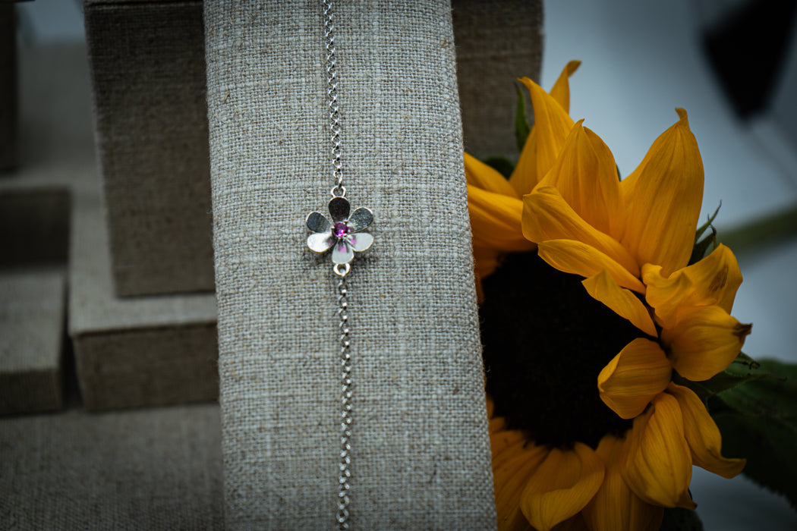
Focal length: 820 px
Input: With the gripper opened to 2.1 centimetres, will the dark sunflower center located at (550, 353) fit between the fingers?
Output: No
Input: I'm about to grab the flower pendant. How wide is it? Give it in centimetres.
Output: The flower pendant is approximately 1.3 centimetres in width.
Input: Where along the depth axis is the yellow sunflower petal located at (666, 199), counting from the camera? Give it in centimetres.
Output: In camera coordinates, the yellow sunflower petal located at (666, 199) has a depth of 15.1 centimetres.
